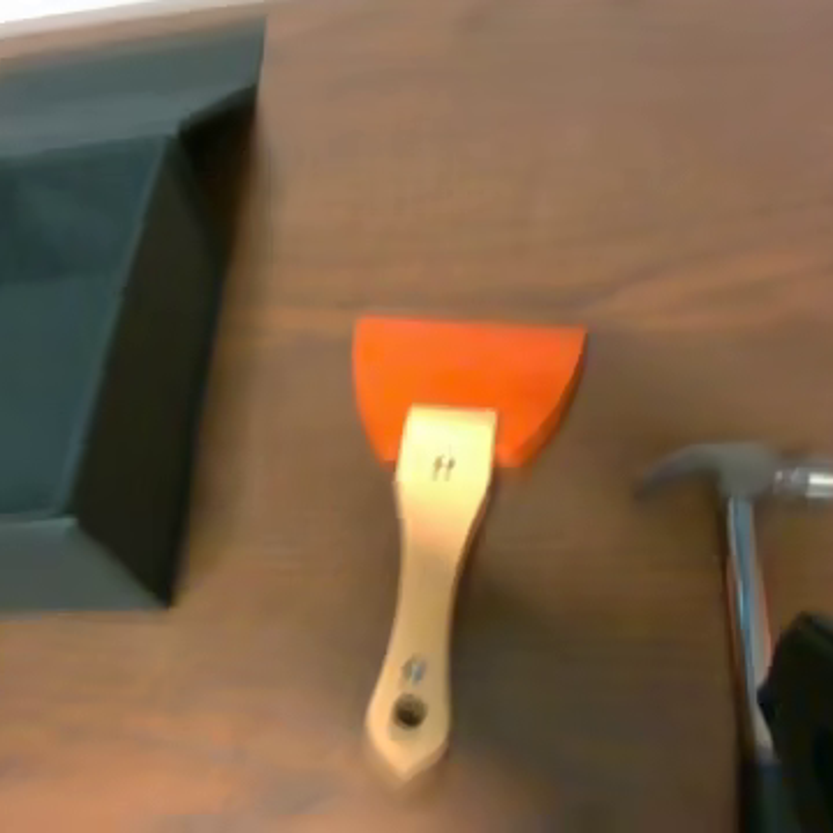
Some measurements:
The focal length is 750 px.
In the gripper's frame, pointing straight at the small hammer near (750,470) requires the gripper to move down.
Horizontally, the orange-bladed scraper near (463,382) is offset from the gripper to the right.
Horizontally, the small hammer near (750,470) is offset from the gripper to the right.
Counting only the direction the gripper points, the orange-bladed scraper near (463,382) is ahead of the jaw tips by 20.7 cm.
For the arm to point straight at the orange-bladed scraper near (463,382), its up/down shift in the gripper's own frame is 4.3 cm down.
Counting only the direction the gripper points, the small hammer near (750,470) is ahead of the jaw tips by 15.5 cm.
